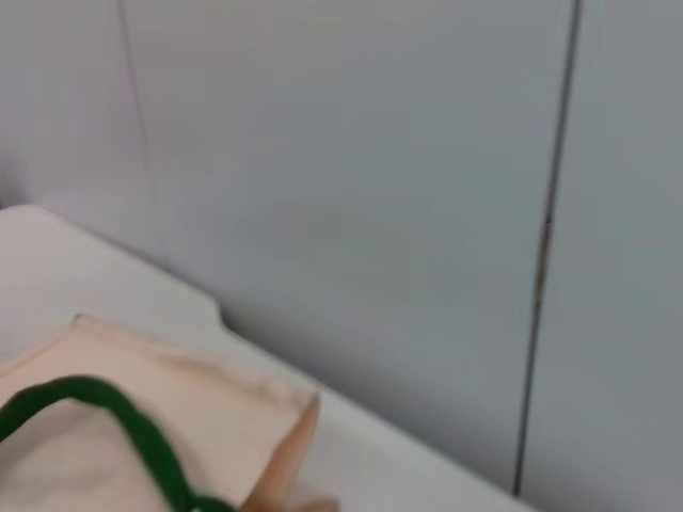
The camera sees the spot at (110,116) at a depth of 63 centimeters.
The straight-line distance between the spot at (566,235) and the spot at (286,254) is 24 centimeters.
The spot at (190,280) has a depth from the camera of 65 centimeters.
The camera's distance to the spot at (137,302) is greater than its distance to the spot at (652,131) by 36 centimeters.
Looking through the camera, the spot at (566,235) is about 34 centimeters away.
